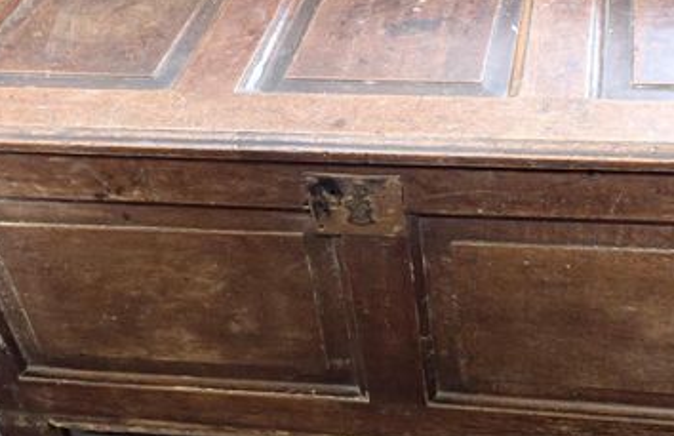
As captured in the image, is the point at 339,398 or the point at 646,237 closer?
the point at 646,237

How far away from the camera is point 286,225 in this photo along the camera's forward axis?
129 cm

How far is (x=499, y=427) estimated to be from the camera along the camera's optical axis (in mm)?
1411

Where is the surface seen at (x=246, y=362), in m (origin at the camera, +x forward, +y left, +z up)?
(1.46, 0.13, -0.21)

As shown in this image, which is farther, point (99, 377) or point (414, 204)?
point (99, 377)

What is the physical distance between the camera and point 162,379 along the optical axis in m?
1.51

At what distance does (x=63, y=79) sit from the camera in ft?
4.49

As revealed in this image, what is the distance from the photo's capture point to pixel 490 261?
4.09 ft

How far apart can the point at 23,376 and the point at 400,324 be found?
61cm

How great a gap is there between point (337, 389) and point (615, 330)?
1.35ft

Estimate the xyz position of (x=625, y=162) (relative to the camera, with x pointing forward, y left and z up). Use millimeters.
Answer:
(1085, -313, 60)

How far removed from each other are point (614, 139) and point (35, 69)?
0.78m

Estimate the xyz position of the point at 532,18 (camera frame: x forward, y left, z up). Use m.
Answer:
(1.34, -0.26, 0.27)

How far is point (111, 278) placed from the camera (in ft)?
4.63

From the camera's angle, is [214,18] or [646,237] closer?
[646,237]

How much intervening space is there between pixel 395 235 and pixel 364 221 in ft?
0.14

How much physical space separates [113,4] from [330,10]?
0.33 metres

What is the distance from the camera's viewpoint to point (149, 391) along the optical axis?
153 cm

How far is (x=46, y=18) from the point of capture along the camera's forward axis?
4.98 ft

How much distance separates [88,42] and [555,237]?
0.71 m

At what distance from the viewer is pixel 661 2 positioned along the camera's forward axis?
4.39ft
